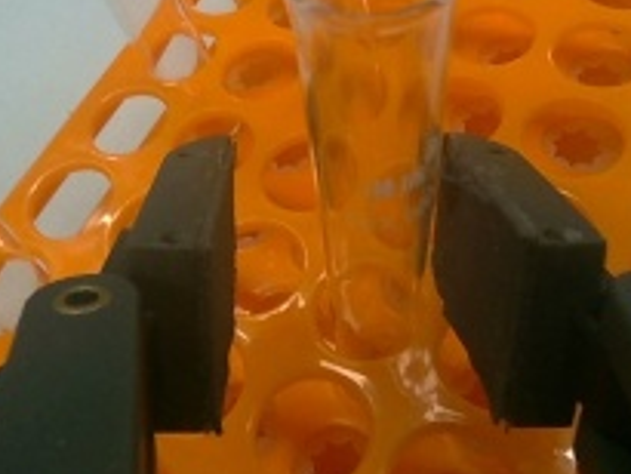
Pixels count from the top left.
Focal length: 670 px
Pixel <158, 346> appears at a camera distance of 8 centimeters.
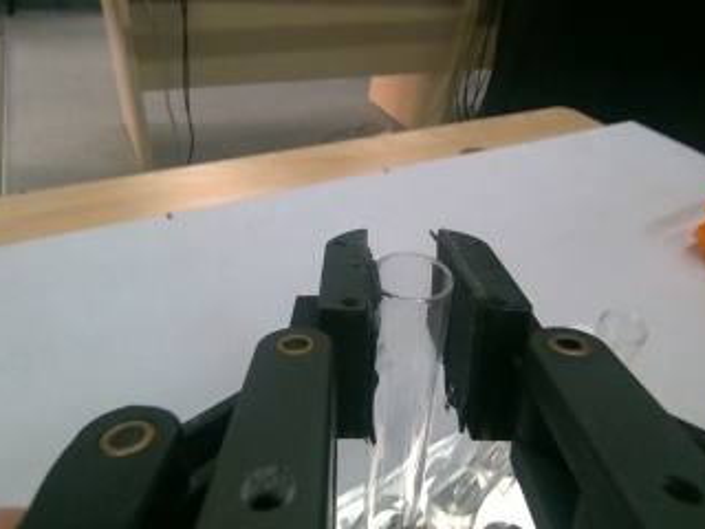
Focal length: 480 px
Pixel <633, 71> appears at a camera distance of 121 centimeters.
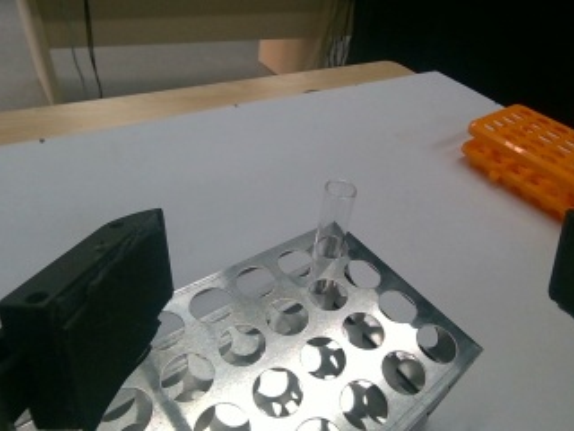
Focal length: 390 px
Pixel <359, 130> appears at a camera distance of 46 centimeters.
